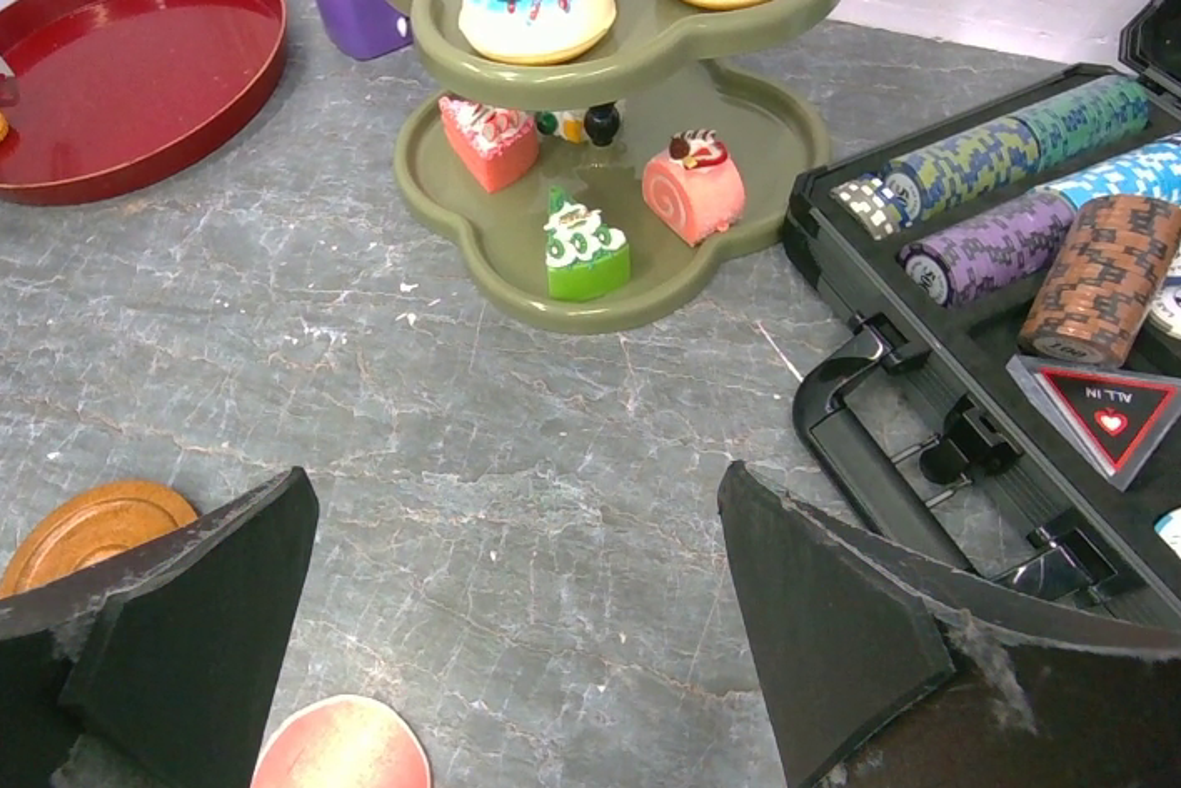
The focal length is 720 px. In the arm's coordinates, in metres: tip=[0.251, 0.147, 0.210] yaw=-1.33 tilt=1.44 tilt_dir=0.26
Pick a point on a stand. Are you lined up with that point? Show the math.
Stand: at (653, 67)
Where the gripper would land, going straight down: (570, 679)
Offset right in the image ~ 0.051 m
Offset up in the image ~ 0.219 m
Image right, in the arm's axes = (cos(yaw), sin(yaw)) = (cos(-1.33), sin(-1.33)) = (0.238, -0.971)
Image up, in the arm's axes = (-sin(yaw), cos(yaw)) = (0.971, 0.238)
Move = offset right * image right + offset up * image up = 0.051 * (0.238, -0.971) + 0.219 * (0.971, 0.238) = (0.225, 0.003) m
New position = tip + move = (0.251, 0.147) + (0.225, 0.003) = (0.476, 0.150) m
Length of the move = sqrt(0.225**2 + 0.003**2) = 0.225 m
Lined up (within 0.02 m)? 0.225 >= 0.02, so no
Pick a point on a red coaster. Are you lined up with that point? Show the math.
Red coaster: at (342, 752)
Where the gripper would land, going straight down: (570, 679)
Offset right in the image ~ -0.102 m
Offset up in the image ~ -0.028 m
Image right, in the arm's axes = (cos(yaw), sin(yaw)) = (cos(-1.33), sin(-1.33)) = (0.238, -0.971)
Image up, in the arm's axes = (-sin(yaw), cos(yaw)) = (0.971, 0.238)
Move = offset right * image right + offset up * image up = -0.102 * (0.238, -0.971) + (-0.028) * (0.971, 0.238) = (-0.051, 0.092) m
New position = tip + move = (0.251, 0.147) + (-0.051, 0.092) = (0.200, 0.239) m
Length of the move = sqrt((-0.051)**2 + 0.092**2) = 0.105 m
Lined up (within 0.02 m)? 0.105 >= 0.02, so no
